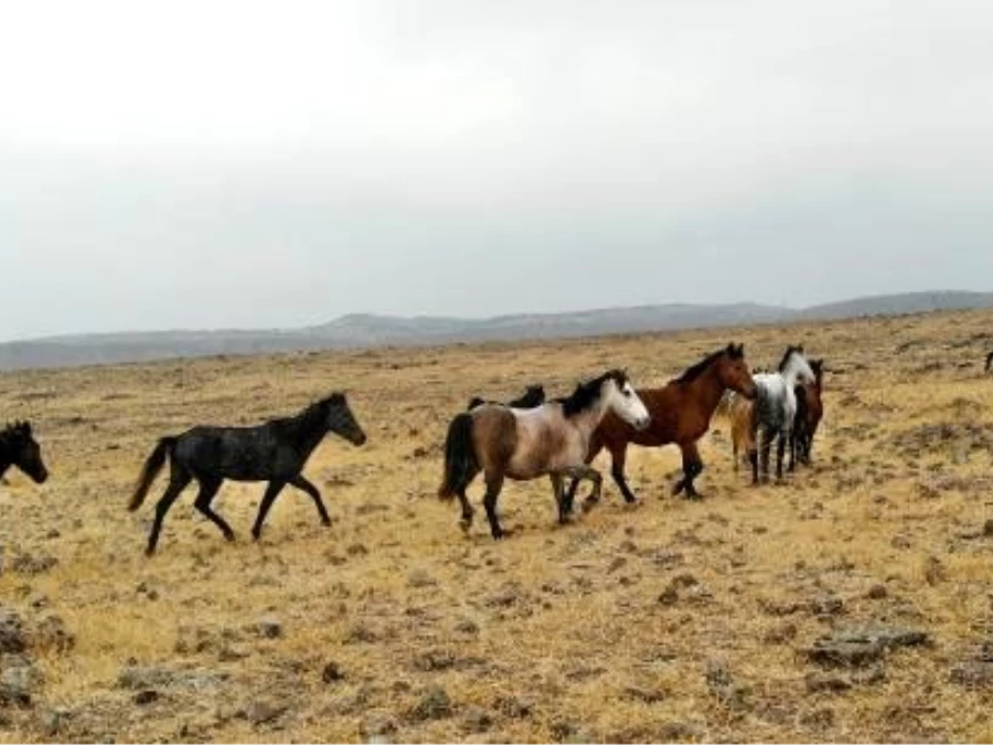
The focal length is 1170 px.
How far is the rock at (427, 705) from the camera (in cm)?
769.1
